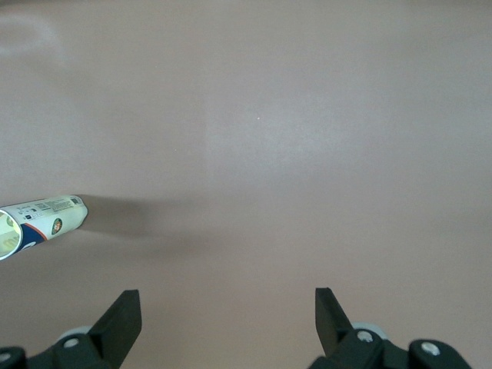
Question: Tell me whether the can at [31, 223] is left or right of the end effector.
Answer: left

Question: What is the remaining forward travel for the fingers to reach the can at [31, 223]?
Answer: 27.6cm

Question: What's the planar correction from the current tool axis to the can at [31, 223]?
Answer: 30.7cm left, then 2.8cm down

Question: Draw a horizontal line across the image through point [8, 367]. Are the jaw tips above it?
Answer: yes

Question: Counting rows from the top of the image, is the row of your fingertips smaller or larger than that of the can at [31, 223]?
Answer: larger

